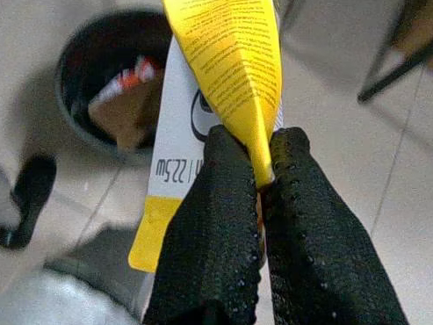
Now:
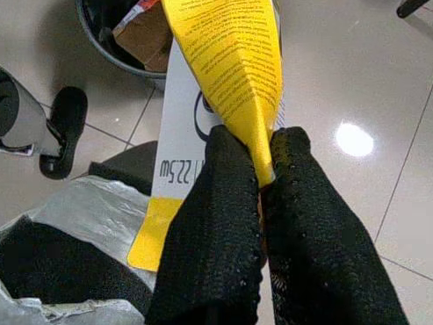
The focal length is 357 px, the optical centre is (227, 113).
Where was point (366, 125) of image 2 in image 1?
hidden
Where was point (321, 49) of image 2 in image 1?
hidden
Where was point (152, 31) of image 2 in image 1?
[125, 106]
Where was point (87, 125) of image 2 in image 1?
[53, 193]
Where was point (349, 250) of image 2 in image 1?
on the gripper
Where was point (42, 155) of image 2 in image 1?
[0, 226]
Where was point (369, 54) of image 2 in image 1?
[332, 134]
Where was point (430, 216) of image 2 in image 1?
hidden
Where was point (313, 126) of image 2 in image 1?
hidden
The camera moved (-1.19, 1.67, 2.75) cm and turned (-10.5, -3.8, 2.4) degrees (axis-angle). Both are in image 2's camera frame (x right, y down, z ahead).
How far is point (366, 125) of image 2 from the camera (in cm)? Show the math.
Match in image 1: hidden, so can't triangulate
Depth by eye ≈ 75.2 cm
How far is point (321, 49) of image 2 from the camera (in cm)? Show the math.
Match in image 1: hidden, so can't triangulate
Depth by eye ≈ 76.4 cm
